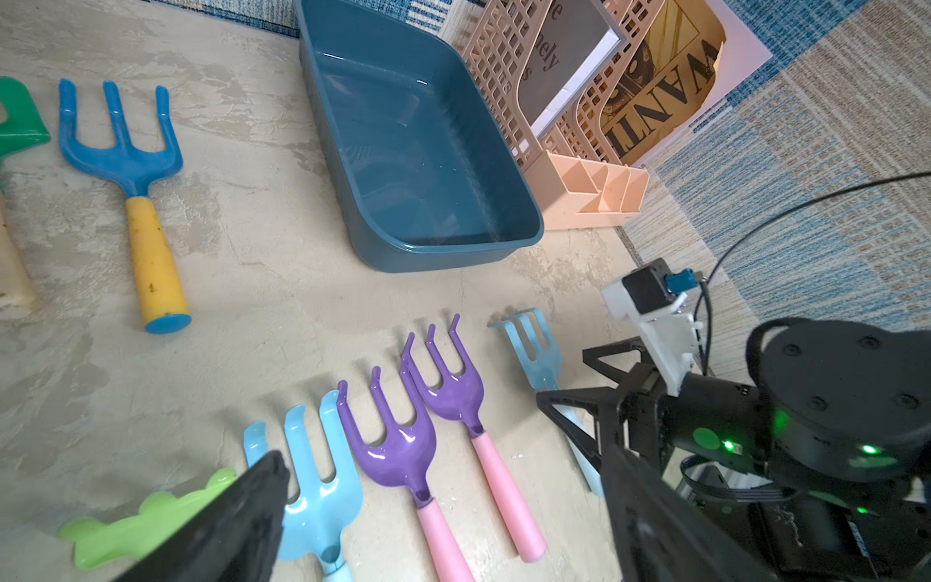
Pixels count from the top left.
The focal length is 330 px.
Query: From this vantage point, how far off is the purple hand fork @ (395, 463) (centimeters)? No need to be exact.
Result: 26cm
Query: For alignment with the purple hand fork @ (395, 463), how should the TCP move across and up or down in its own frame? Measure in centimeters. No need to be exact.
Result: Left: 5cm and down: 15cm
